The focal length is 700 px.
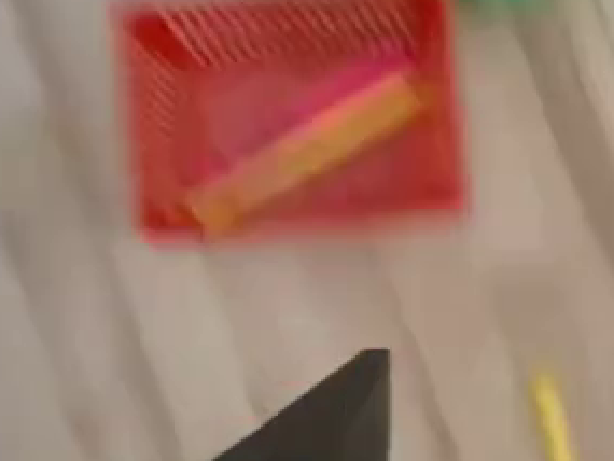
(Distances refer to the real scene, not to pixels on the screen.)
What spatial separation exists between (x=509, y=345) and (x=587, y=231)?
0.077m

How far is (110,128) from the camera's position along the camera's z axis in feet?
1.313

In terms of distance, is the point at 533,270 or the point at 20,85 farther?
the point at 20,85

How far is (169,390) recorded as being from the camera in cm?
38.9

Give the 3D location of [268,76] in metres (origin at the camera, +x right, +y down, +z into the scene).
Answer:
(-0.018, -0.082, 0.389)

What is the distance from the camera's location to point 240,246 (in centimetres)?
38.9

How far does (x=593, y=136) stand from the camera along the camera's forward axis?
0.369 metres

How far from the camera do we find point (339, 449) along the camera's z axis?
0.228 ft

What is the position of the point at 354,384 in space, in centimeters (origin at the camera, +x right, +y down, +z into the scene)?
(0.6, 1.9, 8.8)

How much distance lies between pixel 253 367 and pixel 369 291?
2.92 inches

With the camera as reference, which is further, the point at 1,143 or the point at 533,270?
the point at 1,143

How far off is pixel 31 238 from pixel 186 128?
0.102 metres

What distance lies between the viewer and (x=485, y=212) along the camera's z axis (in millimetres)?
374

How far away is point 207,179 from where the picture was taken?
1.273ft

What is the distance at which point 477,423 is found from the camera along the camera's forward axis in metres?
0.369

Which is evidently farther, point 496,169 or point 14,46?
point 14,46

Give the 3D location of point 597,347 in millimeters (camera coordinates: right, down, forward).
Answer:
(161, 65, 363)

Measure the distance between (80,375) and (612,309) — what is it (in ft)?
0.950

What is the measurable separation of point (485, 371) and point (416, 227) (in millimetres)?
88

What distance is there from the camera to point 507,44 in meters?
0.377

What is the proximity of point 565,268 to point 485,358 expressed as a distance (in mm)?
67
